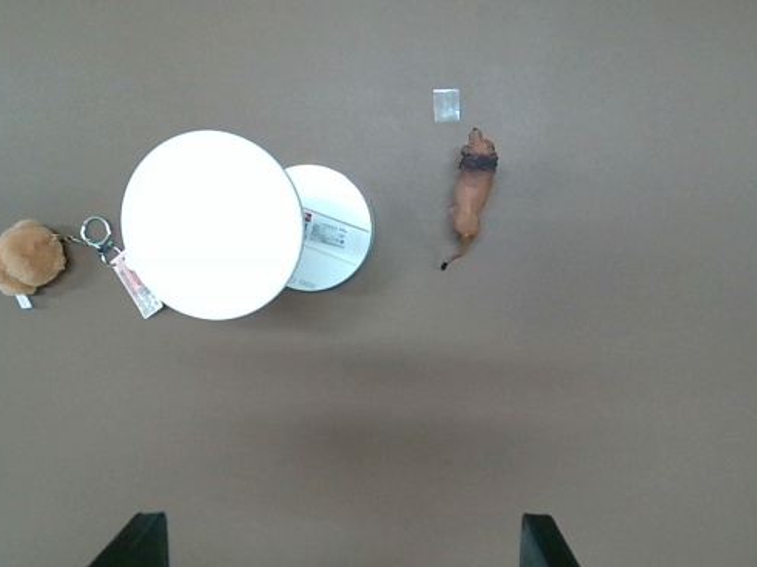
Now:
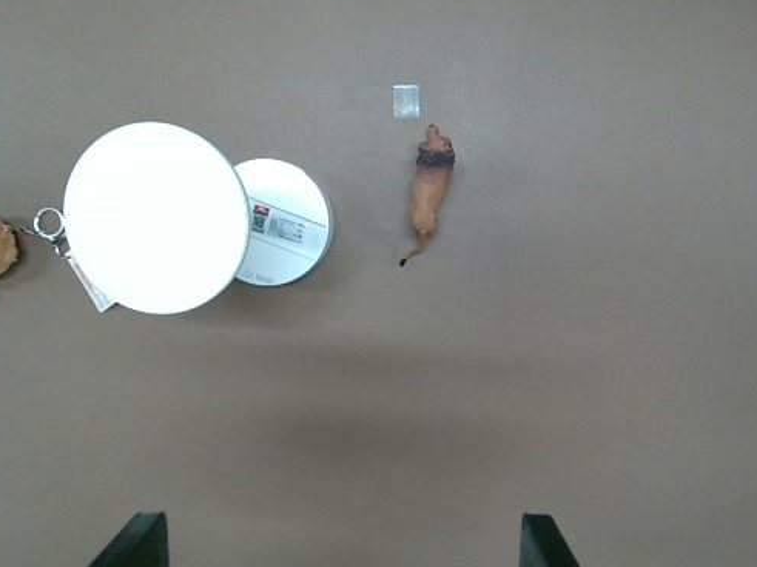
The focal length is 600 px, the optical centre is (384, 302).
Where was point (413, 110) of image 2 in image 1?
[454, 113]
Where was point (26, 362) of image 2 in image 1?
[74, 368]
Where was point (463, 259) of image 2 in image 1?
[504, 262]
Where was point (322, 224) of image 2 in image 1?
[365, 228]
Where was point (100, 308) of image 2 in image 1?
[145, 315]
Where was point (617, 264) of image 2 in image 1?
[661, 265]
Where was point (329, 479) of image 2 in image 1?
[371, 483]
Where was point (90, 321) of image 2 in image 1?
[133, 327]
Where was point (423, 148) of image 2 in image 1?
[466, 152]
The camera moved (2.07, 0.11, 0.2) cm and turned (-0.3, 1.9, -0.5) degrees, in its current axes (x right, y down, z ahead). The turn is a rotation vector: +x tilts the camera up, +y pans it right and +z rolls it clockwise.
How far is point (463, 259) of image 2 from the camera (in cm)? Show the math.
Same point in image 1: (504, 262)
Lens distortion: small
Without the rotation = (504, 262) rotated by (0.3, -1.9, 0.5) degrees = (484, 260)
Parallax in x = 484 - 463 = 21 px
Pixels from centre = 484 - 384 = 100 px
Depth = (focal length × move right - pixels from centre × move ahead) / parallax = (600 × 2.07 - 100 × 0.2) / 21 = (1242 - 20) / 21 = 1222 / 21 = 58.2 cm
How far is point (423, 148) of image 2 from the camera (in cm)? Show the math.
Same point in image 1: (466, 152)
Lens distortion: small
Without the rotation = (466, 152) rotated by (0.3, -1.9, 0.5) degrees = (447, 150)
Parallax in x = 447 - 423 = 24 px
Pixels from centre = 447 - 384 = 63 px
Depth = (focal length × move right - pixels from centre × move ahead) / parallax = (600 × 2.07 - 63 × 0.2) / 24 = (1242 - 12.6) / 24 = 1229.4 / 24 = 51.2 cm
